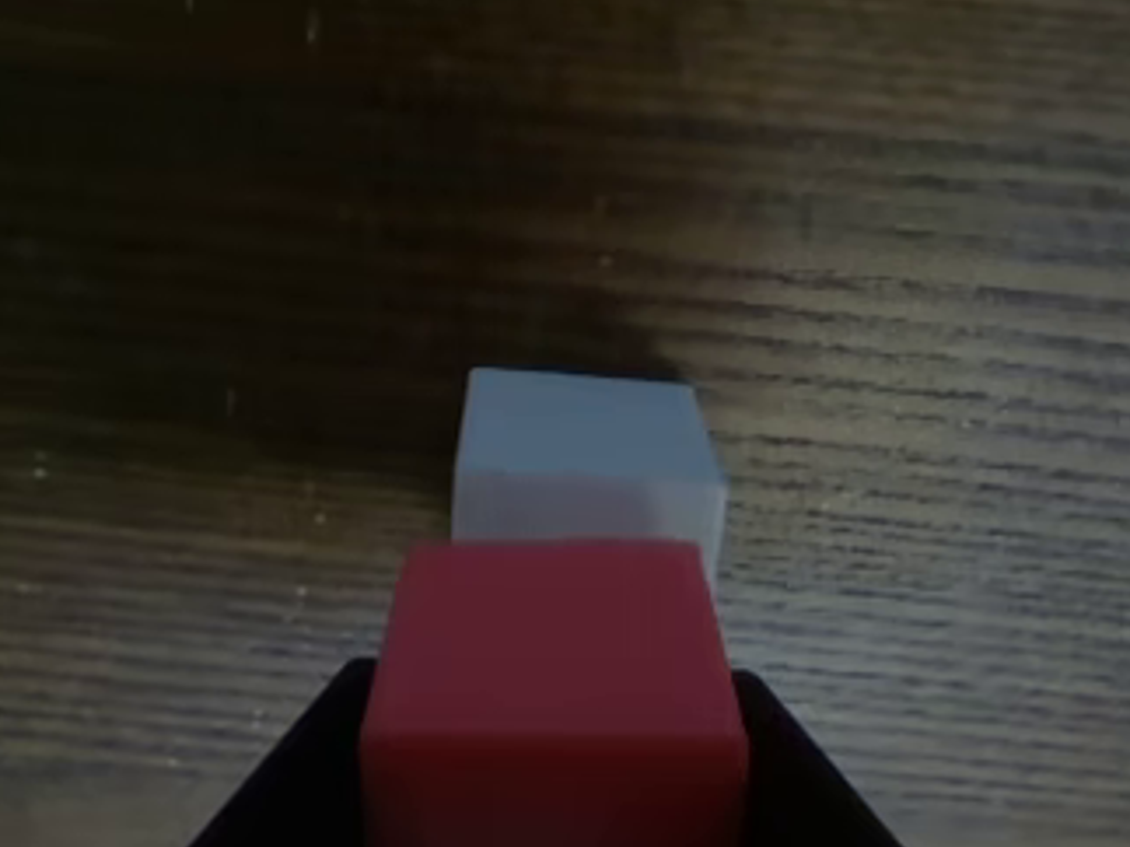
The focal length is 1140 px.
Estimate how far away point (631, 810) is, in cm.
7.7
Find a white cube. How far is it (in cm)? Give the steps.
Position in the image: (582, 456)
Edge pixels: (459, 444), (725, 486)
Size in the image = √((725 − 459)² + (486 − 444)²) = 269 px
True size ≈ 2.6 cm
Depth = focal length × true size ÷ size in the image = 1140 × 2.6 ÷ 269 = 11.0 cm
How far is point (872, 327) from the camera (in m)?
0.13
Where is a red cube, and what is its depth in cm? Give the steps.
Position in the image: (551, 729)
Edge pixels: (362, 743), (746, 743)
Size in the image = 746 − 362 = 384 px
True size ≈ 2.6 cm
Depth = focal length × true size ÷ size in the image = 1140 × 2.6 ÷ 384 = 7.7 cm
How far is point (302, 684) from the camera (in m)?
0.14
